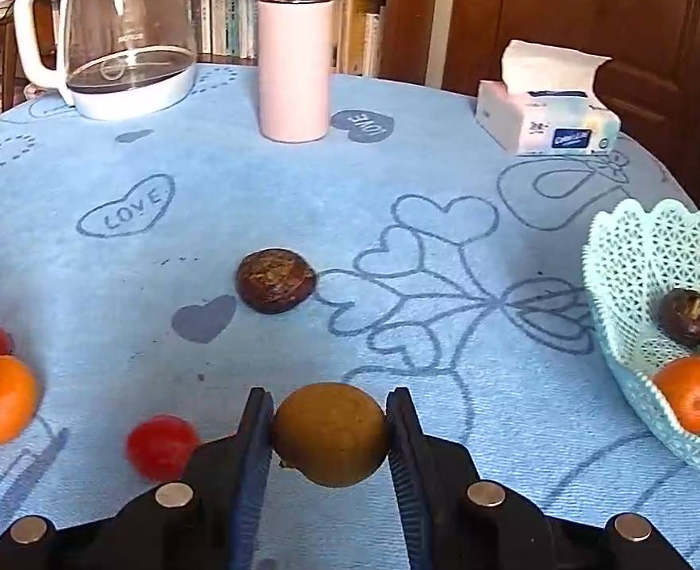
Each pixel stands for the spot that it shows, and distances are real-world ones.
Q1. What's the length of the vector from the spot at pixel (536, 111) to the spot at pixel (49, 350)?
A1. 421 millimeters.

Q2. What's the length of the vector from the spot at pixel (343, 274) to the spot at pixel (121, 55)?
A2. 339 millimeters.

Q3. What's the length of the vector from the spot at pixel (453, 10) to the spot at pixel (518, 107)?
A3. 860 millimeters.

Q4. Checking: how far is the spot at pixel (49, 350) from my camera right now?
A4. 214 millimeters.

Q5. Can you tell how far the spot at pixel (536, 111) is from the camera?
A5. 403 millimeters.

Q6. In this image, which is closer: the spot at pixel (266, 63) or the spot at pixel (343, 274)?
A6. The spot at pixel (343, 274).

